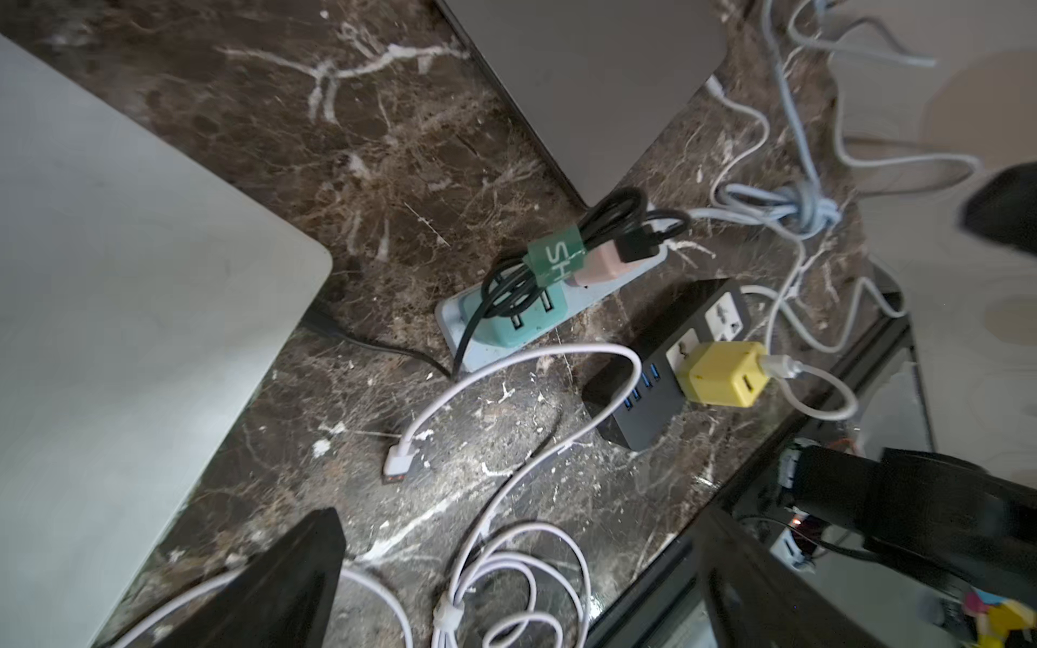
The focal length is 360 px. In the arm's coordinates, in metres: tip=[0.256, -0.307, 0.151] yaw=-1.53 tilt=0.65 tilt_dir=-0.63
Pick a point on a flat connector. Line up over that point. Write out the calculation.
Flat connector: pixel (398, 466)
Going straight down, the gripper lands at: (419, 422)
Offset right in the image: about -0.010 m
Offset up in the image: about -0.025 m
Image right, in the arm's axes = (cos(yaw), sin(yaw)) = (cos(-1.53), sin(-1.53)) = (0.041, -0.999)
Image up, in the arm's axes = (-sin(yaw), cos(yaw)) = (0.999, 0.041)
Move = offset right * image right + offset up * image up = -0.010 * (0.041, -0.999) + (-0.025) * (0.999, 0.041) = (-0.025, 0.009) m
New position = tip + move = (0.256, -0.307) + (-0.025, 0.009) = (0.231, -0.298) m
Length of the move = sqrt((-0.025)^2 + 0.009^2) = 0.027 m
Lined up before the move (within 0.02 m)? 0.027 >= 0.02, so no
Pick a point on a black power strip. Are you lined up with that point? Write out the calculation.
Black power strip: pixel (635, 410)
Going straight down, the gripper lands at: (419, 422)
Offset right in the image: about 0.144 m
Offset up in the image: about -0.002 m
Image right, in the arm's axes = (cos(yaw), sin(yaw)) = (cos(-1.53), sin(-1.53)) = (0.041, -0.999)
Image up, in the arm's axes = (-sin(yaw), cos(yaw)) = (0.999, 0.041)
Move = offset right * image right + offset up * image up = 0.144 * (0.041, -0.999) + (-0.002) * (0.999, 0.041) = (0.004, -0.144) m
New position = tip + move = (0.256, -0.307) + (0.004, -0.144) = (0.260, -0.451) m
Length of the move = sqrt(0.004^2 + (-0.144)^2) = 0.144 m
Lined up (within 0.02 m)? 0.144 >= 0.02, so no
